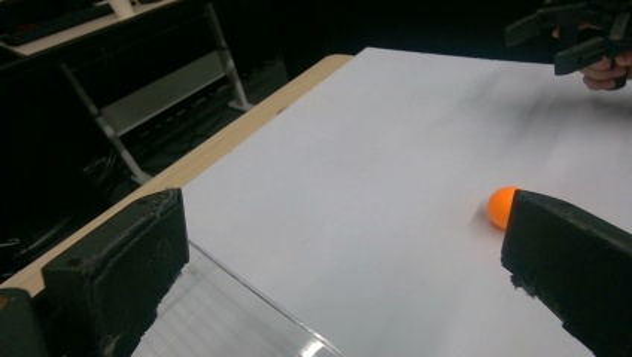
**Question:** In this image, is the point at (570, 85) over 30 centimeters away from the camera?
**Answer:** yes

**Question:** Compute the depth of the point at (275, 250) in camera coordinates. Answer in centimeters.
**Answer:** The point at (275, 250) sits about 34 centimeters away.

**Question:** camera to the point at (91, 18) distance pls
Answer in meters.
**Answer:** 1.19 meters from the camera.

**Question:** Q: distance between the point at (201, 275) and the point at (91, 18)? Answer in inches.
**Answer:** About 52 inches, straight-line.

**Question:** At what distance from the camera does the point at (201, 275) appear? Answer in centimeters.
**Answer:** That's 33 centimeters.

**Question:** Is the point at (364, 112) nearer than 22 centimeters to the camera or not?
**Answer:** no

